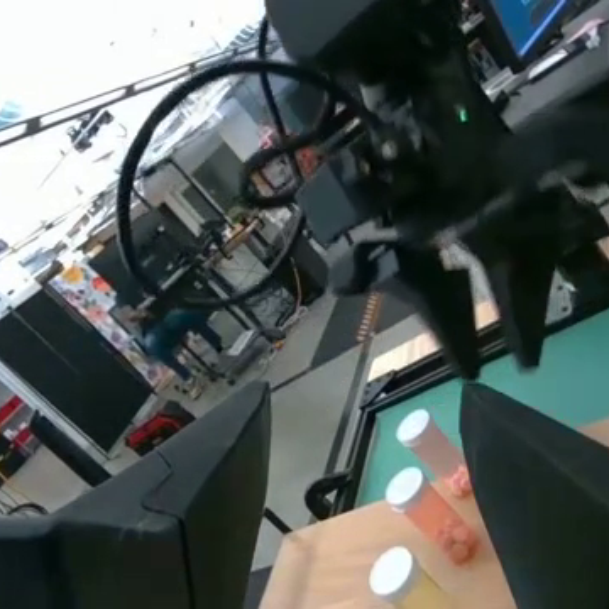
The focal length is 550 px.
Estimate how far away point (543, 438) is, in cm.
7.9
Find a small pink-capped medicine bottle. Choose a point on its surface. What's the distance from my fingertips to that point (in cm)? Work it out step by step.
Where the fingertips would meet: pixel (368, 405), depth ≈ 11.0 cm
Small pink-capped medicine bottle: pixel (411, 498), depth ≈ 31.3 cm
Ahead = object depth - fingertip depth = 31.3 - 11.0 = 20.3 cm
Right of the fingertips ≈ 4.4 cm
Down from the fingertips ≈ 8.9 cm
Total distance = sqrt(ahead^2 + right^2 + down^2) = sqrt(20.3^2 + 4.4^2 + 8.9^2) = 22.6 cm
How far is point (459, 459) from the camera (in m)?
0.369
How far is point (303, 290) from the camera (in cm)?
476.2
